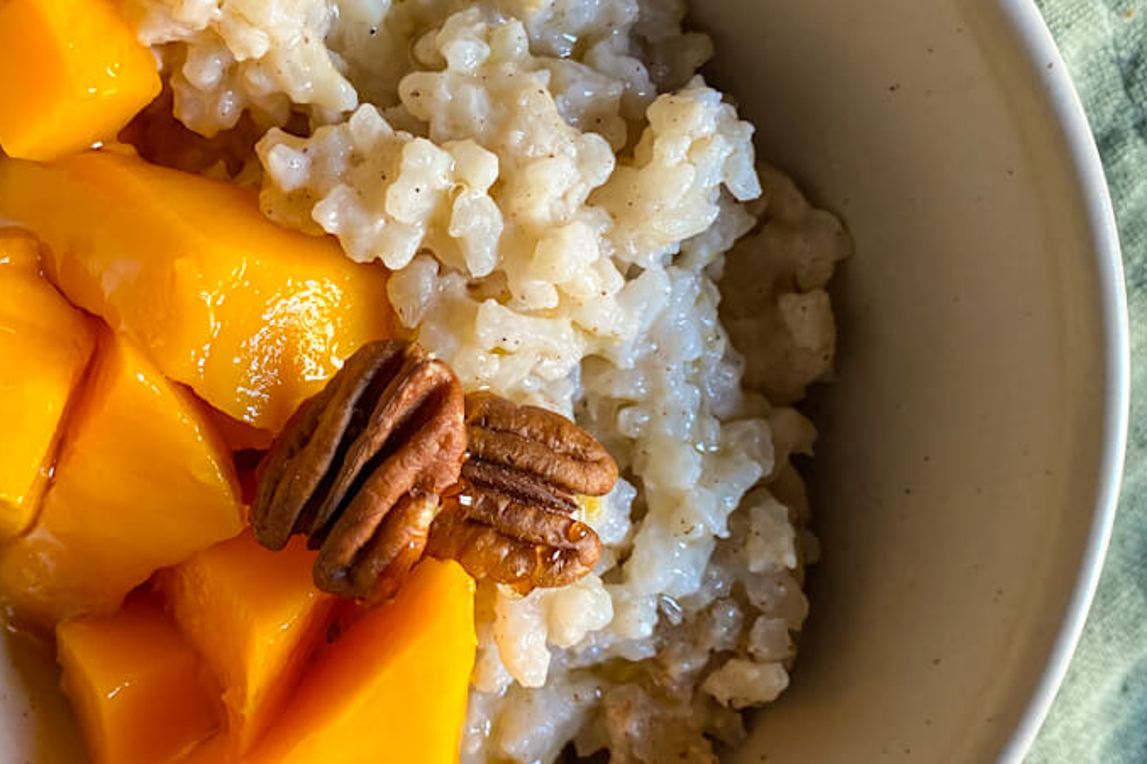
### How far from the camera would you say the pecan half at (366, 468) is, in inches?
10.4 inches

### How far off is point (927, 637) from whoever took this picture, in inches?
11.0 inches

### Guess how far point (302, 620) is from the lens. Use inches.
10.7 inches

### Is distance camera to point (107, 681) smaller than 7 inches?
no

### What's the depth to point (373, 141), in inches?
10.7 inches

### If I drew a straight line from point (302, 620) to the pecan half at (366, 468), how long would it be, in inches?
0.9 inches

